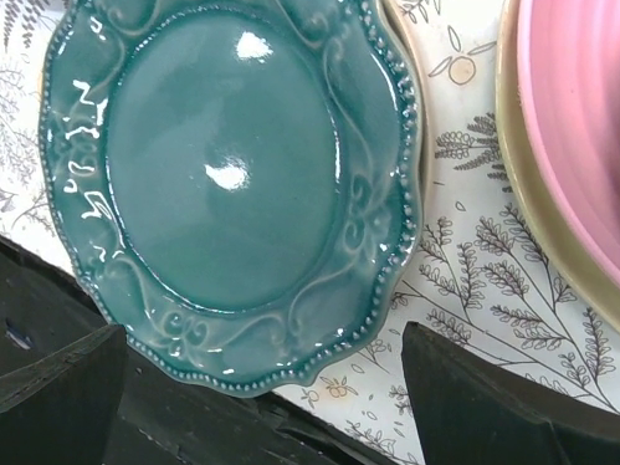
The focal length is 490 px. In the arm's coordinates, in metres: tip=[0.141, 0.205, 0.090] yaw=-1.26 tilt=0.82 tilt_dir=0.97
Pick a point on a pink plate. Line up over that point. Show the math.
Pink plate: at (582, 18)
Spot straight below the gripper: (335, 295)
Offset right in the image ≈ 0.070 m
Offset up in the image ≈ 0.091 m
Image right, in the arm's axes = (cos(yaw), sin(yaw)) = (cos(-1.26), sin(-1.26)) = (0.306, -0.952)
Image up, in the arm's axes = (-sin(yaw), cos(yaw)) = (0.952, 0.306)
Move = offset right * image right + offset up * image up = 0.070 * (0.306, -0.952) + 0.091 * (0.952, 0.306) = (0.108, -0.039) m
Target = tip + move = (0.141, 0.205) + (0.108, -0.039) = (0.249, 0.166) m
Length of the move = sqrt(0.108^2 + (-0.039)^2) = 0.115 m
Lined up already (within 0.02 m)? 0.115 >= 0.02, so no
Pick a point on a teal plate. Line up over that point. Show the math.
Teal plate: at (231, 121)
Spot straight below the gripper: (335, 295)
Offset right in the image ≈ -0.055 m
Offset up in the image ≈ 0.066 m
Image right, in the arm's axes = (cos(yaw), sin(yaw)) = (cos(-1.26), sin(-1.26)) = (0.306, -0.952)
Image up, in the arm's axes = (-sin(yaw), cos(yaw)) = (0.952, 0.306)
Move = offset right * image right + offset up * image up = -0.055 * (0.306, -0.952) + 0.066 * (0.952, 0.306) = (0.046, 0.073) m
Target = tip + move = (0.141, 0.205) + (0.046, 0.073) = (0.187, 0.278) m
Length of the move = sqrt(0.046^2 + 0.073^2) = 0.086 m
Lined up already (within 0.02 m)? 0.086 >= 0.02, so no
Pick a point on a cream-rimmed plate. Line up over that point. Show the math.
Cream-rimmed plate: at (557, 239)
Spot straight below the gripper: (335, 295)
Offset right in the image ≈ 0.072 m
Offset up in the image ≈ 0.027 m
Image right, in the arm's axes = (cos(yaw), sin(yaw)) = (cos(-1.26), sin(-1.26)) = (0.306, -0.952)
Image up, in the arm's axes = (-sin(yaw), cos(yaw)) = (0.952, 0.306)
Move = offset right * image right + offset up * image up = 0.072 * (0.306, -0.952) + 0.027 * (0.952, 0.306) = (0.048, -0.060) m
Target = tip + move = (0.141, 0.205) + (0.048, -0.060) = (0.189, 0.145) m
Length of the move = sqrt(0.048^2 + (-0.060)^2) = 0.077 m
Lined up already (within 0.02 m)? 0.077 >= 0.02, so no
